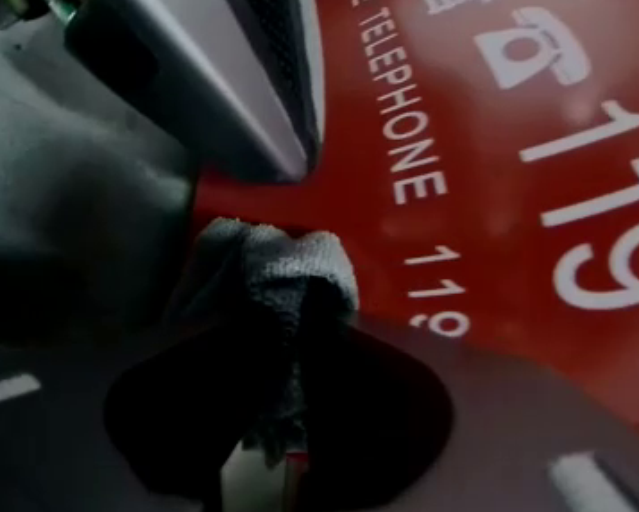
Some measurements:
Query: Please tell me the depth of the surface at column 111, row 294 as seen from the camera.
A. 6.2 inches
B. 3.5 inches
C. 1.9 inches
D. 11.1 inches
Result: A
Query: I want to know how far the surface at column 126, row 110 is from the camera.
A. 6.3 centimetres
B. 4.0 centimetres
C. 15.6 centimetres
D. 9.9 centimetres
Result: C
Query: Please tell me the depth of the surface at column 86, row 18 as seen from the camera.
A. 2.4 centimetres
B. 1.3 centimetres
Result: A
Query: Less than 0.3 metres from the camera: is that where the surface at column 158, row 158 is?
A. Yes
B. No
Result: A
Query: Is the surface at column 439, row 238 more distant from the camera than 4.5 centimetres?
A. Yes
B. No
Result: A
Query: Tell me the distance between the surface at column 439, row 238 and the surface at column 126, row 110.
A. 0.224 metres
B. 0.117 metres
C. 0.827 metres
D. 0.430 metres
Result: A
